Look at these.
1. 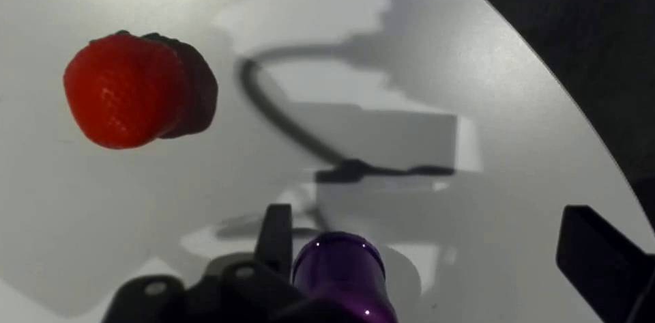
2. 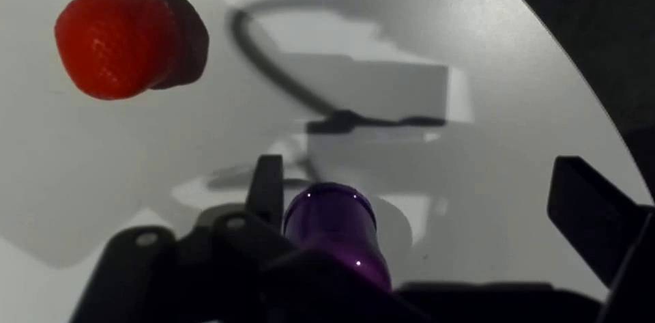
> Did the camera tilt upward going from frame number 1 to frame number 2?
no
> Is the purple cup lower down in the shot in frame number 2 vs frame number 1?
no
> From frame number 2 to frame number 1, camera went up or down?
up
